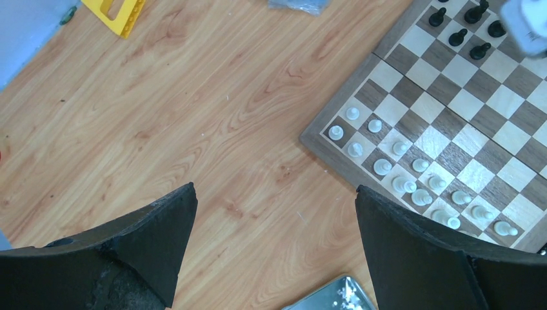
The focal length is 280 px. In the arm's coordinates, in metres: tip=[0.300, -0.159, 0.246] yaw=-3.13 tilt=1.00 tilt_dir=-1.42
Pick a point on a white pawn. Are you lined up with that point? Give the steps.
White pawn: at (504, 229)
Going straight down, the gripper lands at: (310, 187)
Offset right in the picture ≈ 0.218 m
Offset up in the picture ≈ -0.045 m
Picture right, in the arm's axes = (cos(yaw), sin(yaw)) = (cos(-3.13), sin(-3.13)) = (-1.000, -0.012)
Picture up, in the arm's axes = (-sin(yaw), cos(yaw)) = (0.012, -1.000)
Move = offset right × picture right + offset up × picture up = 0.218 × (-1.000, -0.012) + (-0.045) × (0.012, -1.000) = (-0.219, 0.042) m
Goal = tip + move = (0.300, -0.159) + (-0.219, 0.042) = (0.081, -0.117) m
Length of the move = √((-0.219)² + 0.042²) = 0.223 m
Lined up (within 0.02 m)? 0.223 ≥ 0.02, so no
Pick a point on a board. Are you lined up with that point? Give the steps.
Board: at (458, 106)
Going straight down, the gripper lands at: (310, 187)
Offset right in the picture ≈ 0.177 m
Offset up in the picture ≈ 0.098 m
Picture right, in the arm's axes = (cos(yaw), sin(yaw)) = (cos(-3.13), sin(-3.13)) = (-1.000, -0.012)
Picture up, in the arm's axes = (-sin(yaw), cos(yaw)) = (0.012, -1.000)
Move = offset right × picture right + offset up × picture up = 0.177 × (-1.000, -0.012) + 0.098 × (0.012, -1.000) = (-0.176, -0.100) m
Goal = tip + move = (0.300, -0.159) + (-0.176, -0.100) = (0.124, -0.259) m
Length of the move = √((-0.176)² + (-0.100)²) = 0.202 m
Lined up (within 0.02 m)? 0.202 ≥ 0.02, so no
